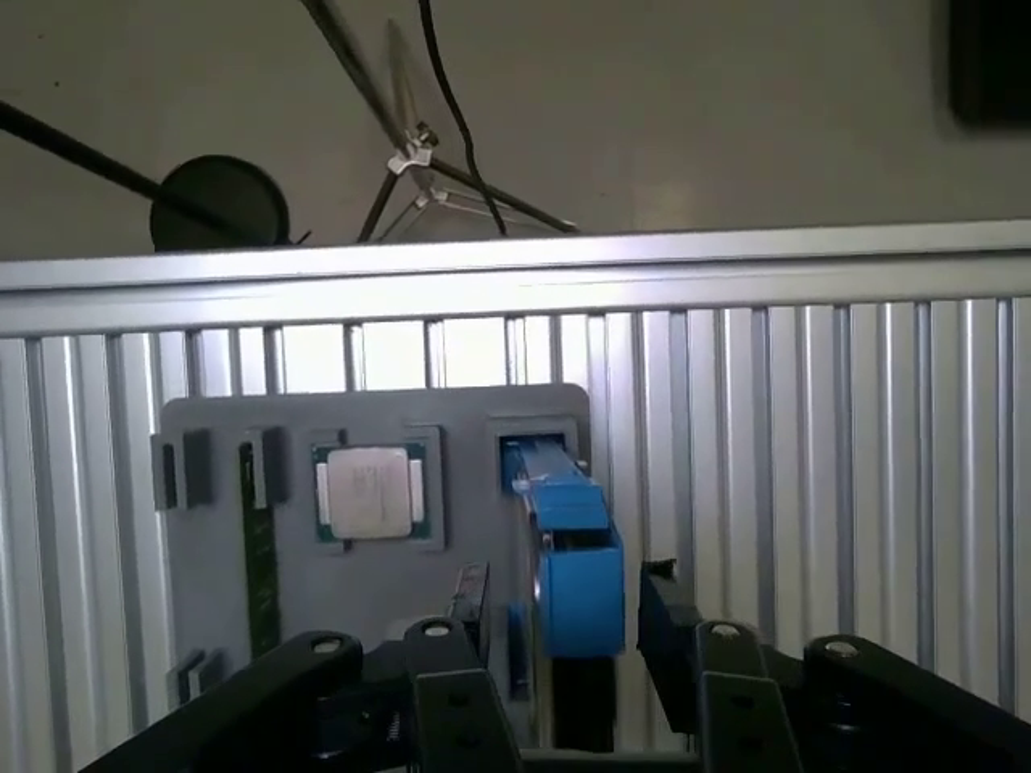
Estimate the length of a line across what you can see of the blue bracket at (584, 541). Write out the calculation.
Real size ≈ 2.2 cm
Endpoints: (538, 553), (618, 534)
Apparent size = √((618 − 538)² + (553 − 534)²) = 82 px
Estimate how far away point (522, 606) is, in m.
0.305
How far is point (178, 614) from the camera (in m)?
0.312
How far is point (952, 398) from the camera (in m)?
0.311
